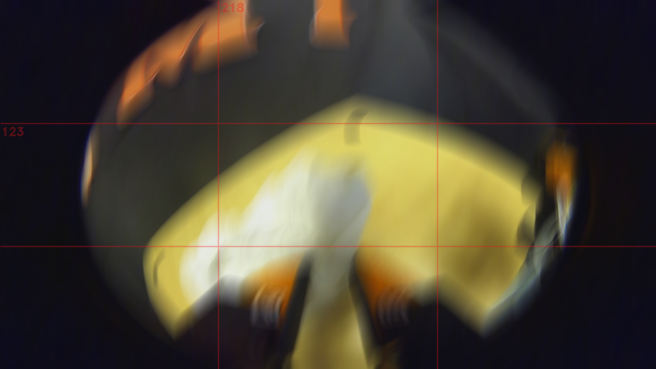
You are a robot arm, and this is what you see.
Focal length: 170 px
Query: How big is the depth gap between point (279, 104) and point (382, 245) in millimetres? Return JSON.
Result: {"answer_mm": 178}
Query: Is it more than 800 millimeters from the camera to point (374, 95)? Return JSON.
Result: {"answer": false}
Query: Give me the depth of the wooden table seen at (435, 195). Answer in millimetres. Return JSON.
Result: {"answer_mm": 271}
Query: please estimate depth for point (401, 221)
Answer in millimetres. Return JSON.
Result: {"answer_mm": 258}
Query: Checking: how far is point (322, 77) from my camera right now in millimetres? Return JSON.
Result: {"answer_mm": 416}
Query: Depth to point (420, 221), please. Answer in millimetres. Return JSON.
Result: {"answer_mm": 248}
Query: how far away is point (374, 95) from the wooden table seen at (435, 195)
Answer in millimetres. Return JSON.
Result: {"answer_mm": 524}
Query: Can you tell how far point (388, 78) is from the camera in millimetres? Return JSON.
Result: {"answer_mm": 452}
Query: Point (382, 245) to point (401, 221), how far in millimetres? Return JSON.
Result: {"answer_mm": 59}
